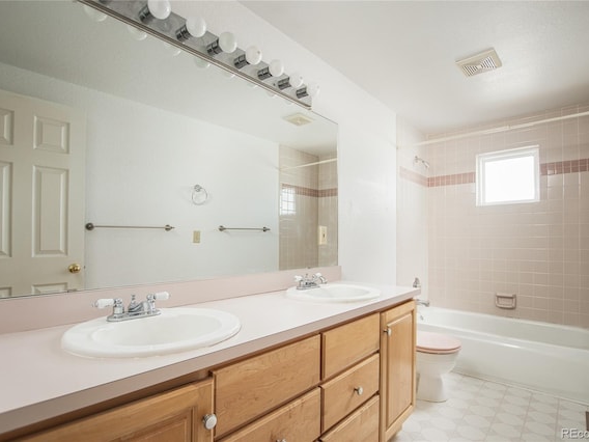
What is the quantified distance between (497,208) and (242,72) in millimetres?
2843

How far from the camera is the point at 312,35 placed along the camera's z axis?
1.82 metres

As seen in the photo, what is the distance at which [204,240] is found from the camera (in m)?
1.41

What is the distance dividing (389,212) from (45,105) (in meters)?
2.41

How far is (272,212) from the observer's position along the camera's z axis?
1.76 meters

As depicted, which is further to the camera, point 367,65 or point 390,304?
point 367,65

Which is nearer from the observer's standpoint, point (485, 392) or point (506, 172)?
point (485, 392)

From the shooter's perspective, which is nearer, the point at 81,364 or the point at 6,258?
the point at 81,364

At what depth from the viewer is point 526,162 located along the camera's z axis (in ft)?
10.1

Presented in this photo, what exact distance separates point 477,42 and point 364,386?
1.99 meters

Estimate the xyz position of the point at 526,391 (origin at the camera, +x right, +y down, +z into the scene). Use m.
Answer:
(1.69, 1.24, 2.30)

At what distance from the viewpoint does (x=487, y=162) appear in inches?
129

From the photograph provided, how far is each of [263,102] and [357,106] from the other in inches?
39.7

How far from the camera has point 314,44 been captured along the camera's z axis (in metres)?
1.90

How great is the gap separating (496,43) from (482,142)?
156cm

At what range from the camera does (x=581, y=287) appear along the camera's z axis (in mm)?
2703

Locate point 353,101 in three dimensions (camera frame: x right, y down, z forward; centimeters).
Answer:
(44, -89, 237)

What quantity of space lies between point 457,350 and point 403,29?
2.02m

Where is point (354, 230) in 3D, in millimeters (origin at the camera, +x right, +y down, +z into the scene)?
(432, 71, 2298)

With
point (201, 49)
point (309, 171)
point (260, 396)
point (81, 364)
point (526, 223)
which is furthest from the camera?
point (526, 223)

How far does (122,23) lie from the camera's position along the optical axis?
116 cm

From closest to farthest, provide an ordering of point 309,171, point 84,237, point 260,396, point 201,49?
point 260,396 < point 84,237 < point 201,49 < point 309,171

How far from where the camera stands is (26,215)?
0.95 metres
